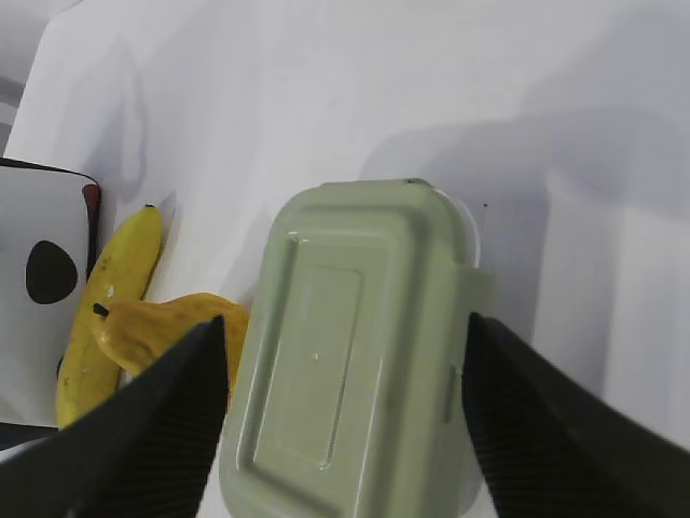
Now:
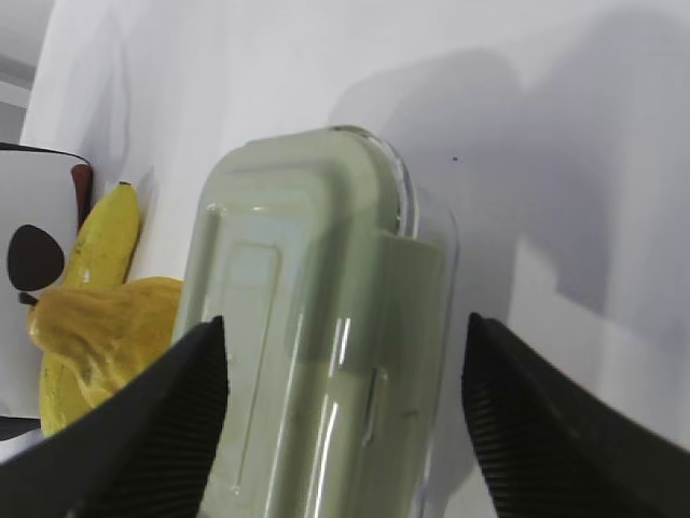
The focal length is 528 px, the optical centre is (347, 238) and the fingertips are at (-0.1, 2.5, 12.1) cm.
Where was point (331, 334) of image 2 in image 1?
[416, 340]
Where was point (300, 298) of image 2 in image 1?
[386, 312]
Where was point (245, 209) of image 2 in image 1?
[324, 239]
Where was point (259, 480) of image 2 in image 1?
[350, 457]
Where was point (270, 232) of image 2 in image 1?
[349, 259]
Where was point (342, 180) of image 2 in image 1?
[422, 223]
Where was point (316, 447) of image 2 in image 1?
[406, 427]
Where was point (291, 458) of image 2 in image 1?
[384, 436]
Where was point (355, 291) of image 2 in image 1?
[436, 308]
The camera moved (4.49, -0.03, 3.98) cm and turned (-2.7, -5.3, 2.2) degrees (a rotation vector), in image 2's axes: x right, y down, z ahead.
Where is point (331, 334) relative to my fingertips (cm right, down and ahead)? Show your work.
In image 1: (416, 340)
Lens distortion: small
Corrected for the turn = (416, 340) rotated by (2.7, 5.3, -2.2) degrees = (469, 312)
Parallax in x = 469 - 331 = 138 px
Pixels from centre = 469 - 347 = 122 px
Depth = (focal length * move right - pixels from centre * move ahead) / parallax = (528 * 4.49 - 122 * 3.98) / 138 = (2370.72 - 485.56) / 138 = 1885.16 / 138 = 13.7 cm
Right of the camera = (x - centre x) * depth / focal length = (331 - 347) * 13.7 / 528 = -0.4 cm
Down from the camera = (y - centre y) * depth / focal length = (334 - 238) * 13.7 / 528 = 2.5 cm
Offset = (right, down, depth) - fingertips = (-0.4, 2.5, 13.7) - (-0.1, 2.5, 12.1) = (-0.3, 0.0, 1.6) cm
Would closing now pinch that exact spot? maybe
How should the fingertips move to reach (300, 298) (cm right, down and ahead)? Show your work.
In image 1: (386, 312)
Lens distortion: small
Corrected for the turn = (386, 312) rotated by (2.7, 5.3, -2.2) degrees = (438, 285)
Parallax in x = 438 - 300 = 138 px
Pixels from centre = 438 - 347 = 91 px
Depth = (focal length * move right - pixels from centre * move ahead) / parallax = (528 * 4.49 - 91 * 3.98) / 138 = (2370.72 - 362.18) / 138 = 2008.54 / 138 = 14.6 cm
Right of the camera = (x - centre x) * depth / focal length = (300 - 347) * 14.6 / 528 = -1.3 cm
Down from the camera = (y - centre y) * depth / focal length = (298 - 238) * 14.6 / 528 = 1.7 cm
Offset = (right, down, depth) - fingertips = (-1.3, 1.7, 14.6) - (-0.1, 2.5, 12.1) = (-1.2, -0.8, 2.5) cm
Would closing now pinch that exact spot? no
